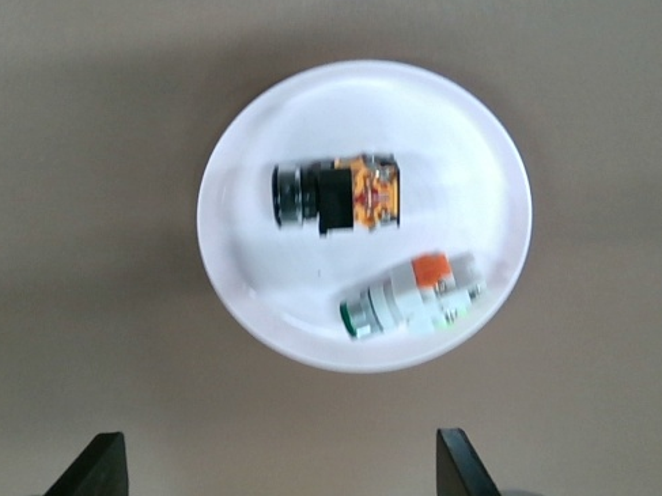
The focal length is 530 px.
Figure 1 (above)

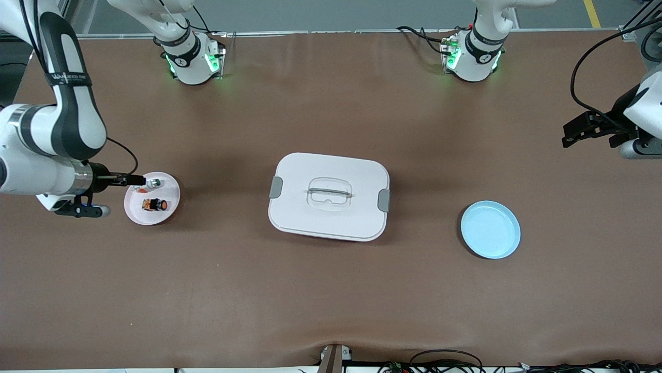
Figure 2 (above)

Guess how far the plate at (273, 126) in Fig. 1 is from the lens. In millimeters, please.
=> About 282 mm from the camera.
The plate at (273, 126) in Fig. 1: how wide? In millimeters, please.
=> 186 mm wide.
